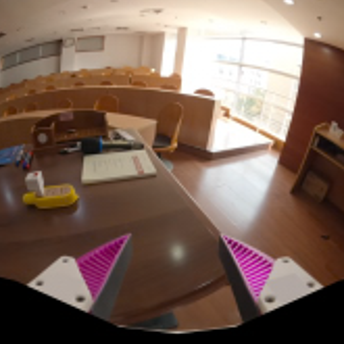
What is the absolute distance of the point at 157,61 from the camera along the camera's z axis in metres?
5.933

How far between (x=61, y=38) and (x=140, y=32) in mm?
3031

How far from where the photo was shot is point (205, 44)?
15.519 feet

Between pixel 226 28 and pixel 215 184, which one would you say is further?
pixel 226 28

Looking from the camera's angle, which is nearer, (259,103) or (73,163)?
(73,163)

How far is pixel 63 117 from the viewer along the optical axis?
2.543 feet

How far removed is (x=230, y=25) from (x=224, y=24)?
0.188m

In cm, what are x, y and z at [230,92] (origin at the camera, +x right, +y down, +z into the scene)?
(162.7, -222.0, 459.5)

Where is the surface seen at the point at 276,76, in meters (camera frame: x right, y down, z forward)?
(2.323, -2.144, 3.167)

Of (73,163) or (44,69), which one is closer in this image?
(73,163)

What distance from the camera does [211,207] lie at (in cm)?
196.5

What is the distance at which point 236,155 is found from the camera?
3.134 metres

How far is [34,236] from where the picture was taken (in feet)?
1.106

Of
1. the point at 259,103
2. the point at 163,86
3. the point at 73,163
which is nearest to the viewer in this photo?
the point at 73,163

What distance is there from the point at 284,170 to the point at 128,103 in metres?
2.941

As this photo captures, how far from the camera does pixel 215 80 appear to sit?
4.921 m

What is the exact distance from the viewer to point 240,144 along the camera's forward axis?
125.97 inches

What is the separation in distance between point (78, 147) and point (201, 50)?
19.026 feet

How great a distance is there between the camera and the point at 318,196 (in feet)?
7.026

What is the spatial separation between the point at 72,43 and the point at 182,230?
7400 millimetres

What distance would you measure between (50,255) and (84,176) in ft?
1.005

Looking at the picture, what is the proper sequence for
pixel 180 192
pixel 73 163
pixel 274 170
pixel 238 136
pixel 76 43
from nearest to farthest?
1. pixel 180 192
2. pixel 73 163
3. pixel 274 170
4. pixel 238 136
5. pixel 76 43

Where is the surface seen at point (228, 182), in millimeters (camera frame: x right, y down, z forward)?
(764, 143, 2402)
